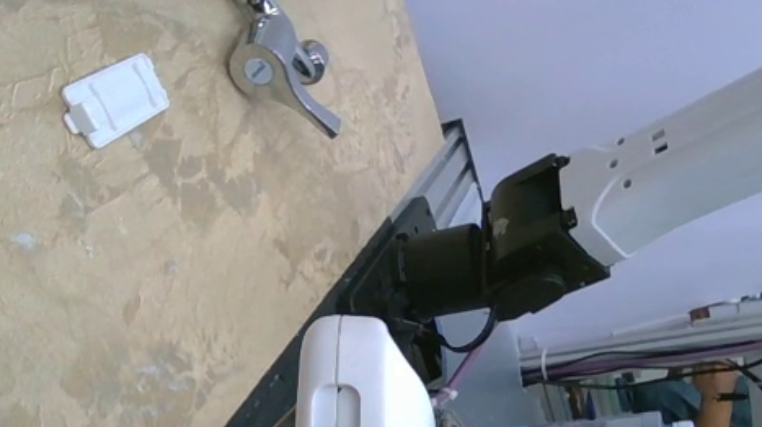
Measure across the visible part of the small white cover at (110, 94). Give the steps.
Real size ≈ 2.4 cm
Edges: (98, 71), (128, 130)
Apparent size = √((128 - 98)² + (130 - 71)²) = 66 px
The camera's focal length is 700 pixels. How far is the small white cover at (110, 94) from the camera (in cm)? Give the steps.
Distance = focal length × real size / apparent size = 700 × 2.4 / 66 = 25.5 cm
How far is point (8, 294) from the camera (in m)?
0.218
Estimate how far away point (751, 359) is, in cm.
76.7
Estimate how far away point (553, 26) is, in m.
0.692
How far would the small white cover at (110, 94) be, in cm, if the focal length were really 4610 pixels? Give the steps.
Distance = focal length × real size / apparent size = 4610 × 2.4 / 66 = 167.6 cm
